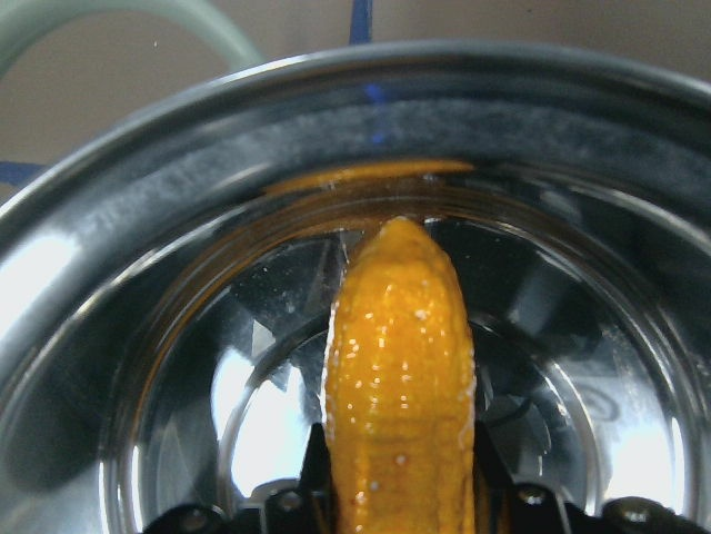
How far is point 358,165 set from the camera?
0.505 feet

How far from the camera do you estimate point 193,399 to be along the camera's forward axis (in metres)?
0.230

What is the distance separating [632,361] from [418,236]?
0.130 meters

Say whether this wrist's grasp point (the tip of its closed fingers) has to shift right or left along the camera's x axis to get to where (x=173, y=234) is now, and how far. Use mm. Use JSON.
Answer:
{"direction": "left", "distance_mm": 68}

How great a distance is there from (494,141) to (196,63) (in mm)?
142

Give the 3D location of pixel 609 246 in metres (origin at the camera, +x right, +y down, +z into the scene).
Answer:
(0.096, -0.007, 0.199)

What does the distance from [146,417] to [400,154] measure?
162 mm

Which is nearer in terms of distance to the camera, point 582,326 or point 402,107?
point 402,107

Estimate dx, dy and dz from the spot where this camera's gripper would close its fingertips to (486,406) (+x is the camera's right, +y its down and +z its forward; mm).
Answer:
(39, -2, 48)

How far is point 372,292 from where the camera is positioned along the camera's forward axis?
5.41 inches

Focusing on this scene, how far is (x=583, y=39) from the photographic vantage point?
0.214 meters

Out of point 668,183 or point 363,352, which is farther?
point 363,352

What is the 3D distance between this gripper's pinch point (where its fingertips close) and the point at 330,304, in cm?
8.4

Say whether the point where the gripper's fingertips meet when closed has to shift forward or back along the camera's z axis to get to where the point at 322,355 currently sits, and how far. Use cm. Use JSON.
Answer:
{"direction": "forward", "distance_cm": 5.6}

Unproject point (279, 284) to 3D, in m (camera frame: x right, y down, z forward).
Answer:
(-0.037, 0.009, 0.230)

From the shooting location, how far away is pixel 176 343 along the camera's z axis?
226 millimetres

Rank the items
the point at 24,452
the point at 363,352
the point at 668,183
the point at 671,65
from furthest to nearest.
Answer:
the point at 671,65 → the point at 24,452 → the point at 363,352 → the point at 668,183

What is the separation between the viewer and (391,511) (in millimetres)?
127

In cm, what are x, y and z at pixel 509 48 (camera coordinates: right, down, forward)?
(2.9, -4.2, 10.0)

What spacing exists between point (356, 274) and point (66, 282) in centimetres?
7.4

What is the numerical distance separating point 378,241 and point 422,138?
0.034 meters

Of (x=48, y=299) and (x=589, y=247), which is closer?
(x=48, y=299)

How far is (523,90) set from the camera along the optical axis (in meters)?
0.116

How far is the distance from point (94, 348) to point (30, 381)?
36mm

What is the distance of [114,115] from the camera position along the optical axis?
22.0cm

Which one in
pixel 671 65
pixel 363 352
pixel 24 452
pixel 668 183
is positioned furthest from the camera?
pixel 671 65

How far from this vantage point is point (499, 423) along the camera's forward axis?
0.215 metres
